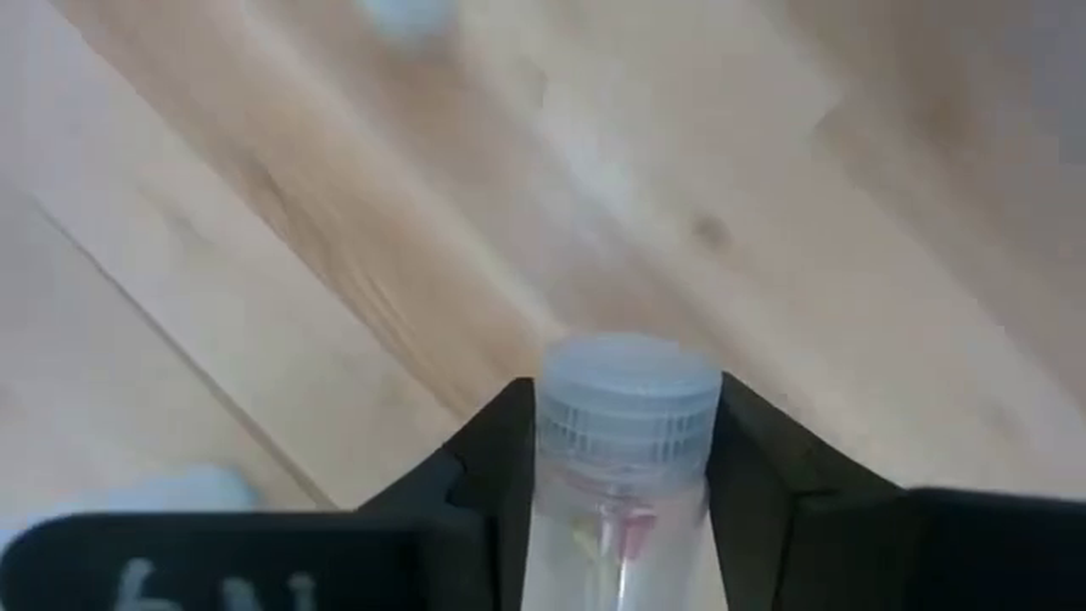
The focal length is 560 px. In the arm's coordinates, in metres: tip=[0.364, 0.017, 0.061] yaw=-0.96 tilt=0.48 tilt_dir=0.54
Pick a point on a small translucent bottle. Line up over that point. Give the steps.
Small translucent bottle: at (623, 445)
Going straight down, the gripper lands at: (600, 405)
Gap right in the picture ≈ 0.002 m
Gap up in the picture ≈ -0.006 m
Picture right, in the arm's axes = (cos(yaw), sin(yaw)) = (cos(-0.96), sin(-0.96)) = (0.574, -0.819)
Picture up, in the arm's axes = (-sin(yaw), cos(yaw)) = (0.819, 0.574)
Move = gap right × picture right + gap up × picture up = 0.002 × (0.574, -0.819) + (-0.006) × (0.819, 0.574) = (-0.004, -0.005) m
Goal = tip + move = (0.364, 0.017) + (-0.004, -0.005) = (0.360, 0.012) m
Distance to move = √((-0.004)² + (-0.005)²) = 0.006 m
Lined up to begin with (within 0.02 m)? 0.006 < 0.02, so yes
